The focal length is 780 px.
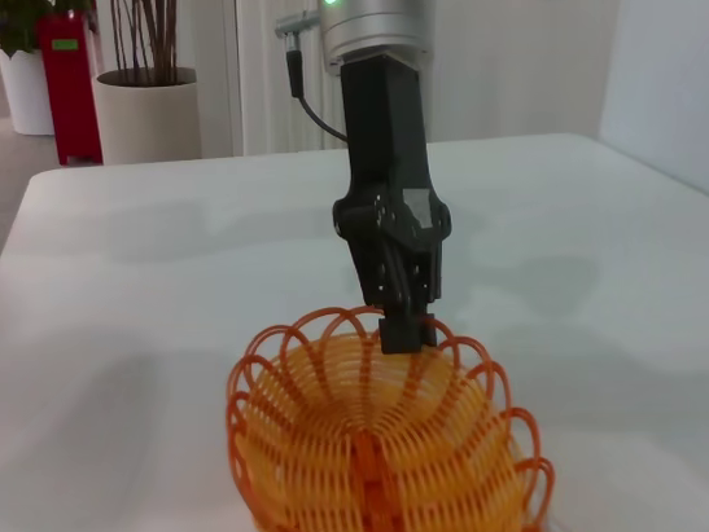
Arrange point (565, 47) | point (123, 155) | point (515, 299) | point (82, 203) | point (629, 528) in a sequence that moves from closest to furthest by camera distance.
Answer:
point (629, 528) < point (515, 299) < point (82, 203) < point (565, 47) < point (123, 155)

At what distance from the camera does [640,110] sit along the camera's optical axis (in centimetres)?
81.9

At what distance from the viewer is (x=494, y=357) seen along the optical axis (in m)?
0.455

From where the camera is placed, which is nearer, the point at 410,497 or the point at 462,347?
the point at 410,497

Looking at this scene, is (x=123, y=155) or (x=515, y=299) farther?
(x=123, y=155)

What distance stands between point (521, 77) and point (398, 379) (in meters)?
0.894

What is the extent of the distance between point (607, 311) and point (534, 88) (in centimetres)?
70.0

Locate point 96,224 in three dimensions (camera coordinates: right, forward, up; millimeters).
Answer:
(-216, 658, 35)

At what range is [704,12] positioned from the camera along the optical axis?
709 mm

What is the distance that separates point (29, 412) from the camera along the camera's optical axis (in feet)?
1.337

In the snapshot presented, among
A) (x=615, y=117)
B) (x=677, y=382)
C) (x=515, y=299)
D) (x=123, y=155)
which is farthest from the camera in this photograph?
(x=123, y=155)

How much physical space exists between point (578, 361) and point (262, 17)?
1.439 metres

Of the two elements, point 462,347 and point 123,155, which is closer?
point 462,347

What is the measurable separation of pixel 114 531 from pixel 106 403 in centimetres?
10.0

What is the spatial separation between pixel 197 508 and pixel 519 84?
0.985 metres

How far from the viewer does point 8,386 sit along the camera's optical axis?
430 mm

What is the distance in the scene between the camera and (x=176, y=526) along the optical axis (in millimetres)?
330

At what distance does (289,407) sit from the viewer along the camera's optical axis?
0.372 m

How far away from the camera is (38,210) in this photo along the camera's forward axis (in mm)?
690

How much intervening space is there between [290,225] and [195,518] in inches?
13.68

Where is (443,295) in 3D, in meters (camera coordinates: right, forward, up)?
(0.060, 0.529, -0.020)

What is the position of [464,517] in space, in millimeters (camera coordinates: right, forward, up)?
(44, 315, -100)

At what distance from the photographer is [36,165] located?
10.117 ft
